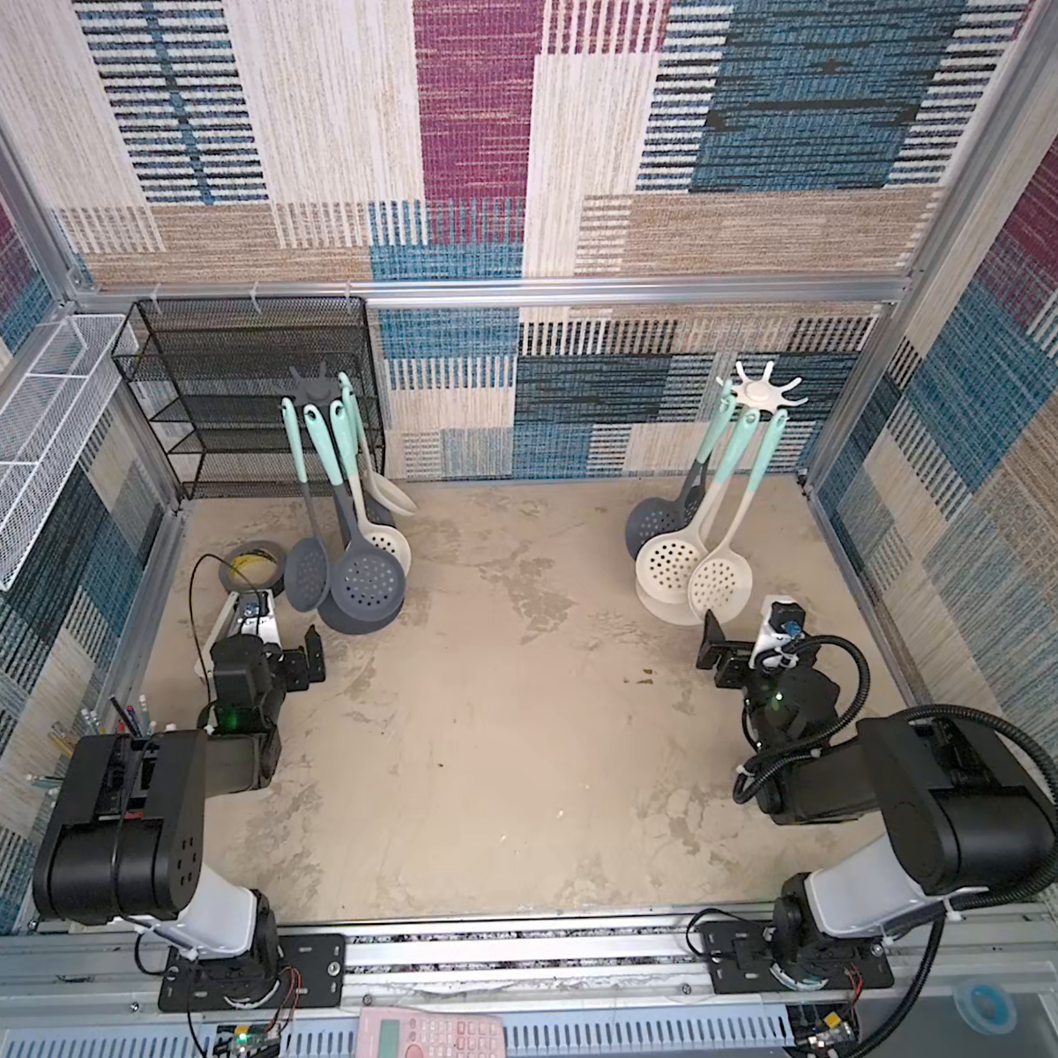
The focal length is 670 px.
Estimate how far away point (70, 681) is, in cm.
95.0
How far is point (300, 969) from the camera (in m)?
0.750
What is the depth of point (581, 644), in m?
1.019
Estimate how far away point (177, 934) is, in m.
0.533
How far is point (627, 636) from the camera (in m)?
1.028
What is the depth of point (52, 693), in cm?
90.7
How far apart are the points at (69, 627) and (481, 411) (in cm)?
71.4
